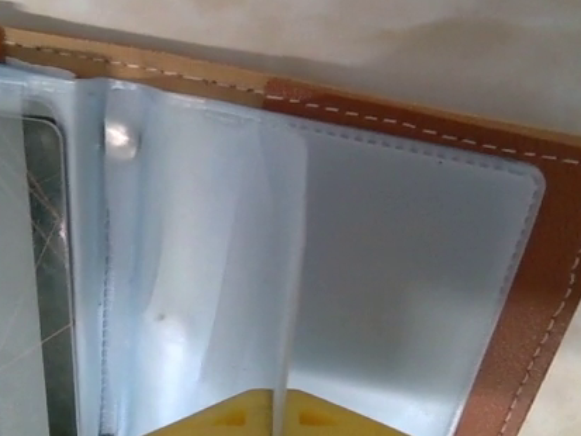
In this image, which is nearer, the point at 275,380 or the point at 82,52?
the point at 82,52

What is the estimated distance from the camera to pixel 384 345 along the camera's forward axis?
0.349 ft

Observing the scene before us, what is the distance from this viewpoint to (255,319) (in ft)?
0.346

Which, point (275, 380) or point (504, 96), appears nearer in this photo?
point (504, 96)

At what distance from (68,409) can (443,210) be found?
85 millimetres

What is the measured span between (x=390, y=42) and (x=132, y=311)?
2.66 inches

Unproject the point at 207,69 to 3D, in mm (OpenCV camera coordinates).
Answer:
(-14, -24, 89)

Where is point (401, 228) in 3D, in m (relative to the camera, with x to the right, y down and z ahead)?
(0.019, 0.002, 0.097)

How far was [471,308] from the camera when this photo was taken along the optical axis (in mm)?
102

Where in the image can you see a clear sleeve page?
[290,273]

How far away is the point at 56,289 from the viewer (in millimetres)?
102

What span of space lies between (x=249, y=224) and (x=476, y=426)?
0.206ft

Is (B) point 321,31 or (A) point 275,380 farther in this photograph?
(A) point 275,380

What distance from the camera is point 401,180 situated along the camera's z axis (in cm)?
9.4

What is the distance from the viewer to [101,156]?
9.5 cm

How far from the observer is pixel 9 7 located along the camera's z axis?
9.0cm

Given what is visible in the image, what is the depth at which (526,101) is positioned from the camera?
0.292ft

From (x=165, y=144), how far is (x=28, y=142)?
0.89 inches
